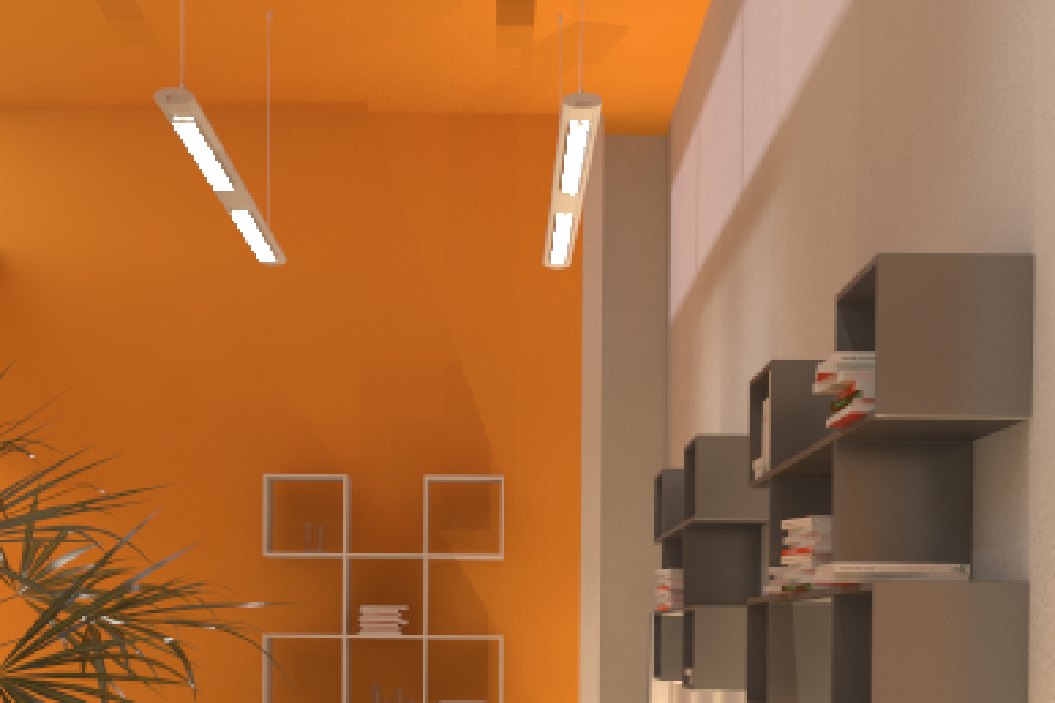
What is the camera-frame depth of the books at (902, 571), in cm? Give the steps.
Edges: (815, 573), (971, 569)
Physical size across the line of sight ≈ 26.6 cm
Size in pixels = √((971 - 815)² + (573 - 569)²) = 156 px
Focal length ≈ 2420 px
Distance = focal length × physical size / size in pixels = 2420 × 26.6 / 156 = 412.6 cm
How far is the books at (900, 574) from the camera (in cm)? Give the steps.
Edges: (812, 577), (969, 570)
Physical size across the line of sight ≈ 26.8 cm
Size in pixels = √((969 - 812)² + (577 - 570)²) = 157 px
Distance = focal length × physical size / size in pixels = 2420 × 26.8 / 157 = 413.1 cm
